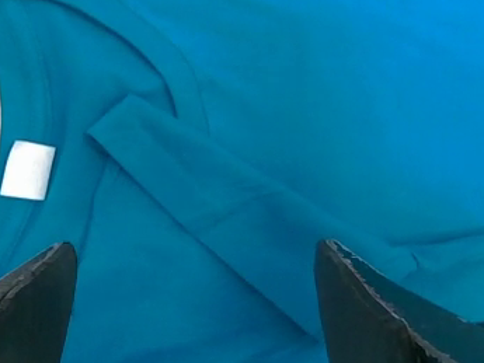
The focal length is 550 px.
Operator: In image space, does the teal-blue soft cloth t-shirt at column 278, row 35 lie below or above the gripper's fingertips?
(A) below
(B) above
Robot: (B)
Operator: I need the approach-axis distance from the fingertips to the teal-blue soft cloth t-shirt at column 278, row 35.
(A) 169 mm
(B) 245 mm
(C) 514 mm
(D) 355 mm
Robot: (A)
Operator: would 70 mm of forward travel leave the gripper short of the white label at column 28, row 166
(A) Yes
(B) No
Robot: (A)
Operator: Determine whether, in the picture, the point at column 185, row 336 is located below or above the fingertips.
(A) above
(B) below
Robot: (B)
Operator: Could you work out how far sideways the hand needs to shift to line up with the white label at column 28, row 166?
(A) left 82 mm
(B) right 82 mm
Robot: (A)
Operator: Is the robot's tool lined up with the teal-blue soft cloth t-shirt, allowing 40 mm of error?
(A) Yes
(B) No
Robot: (B)
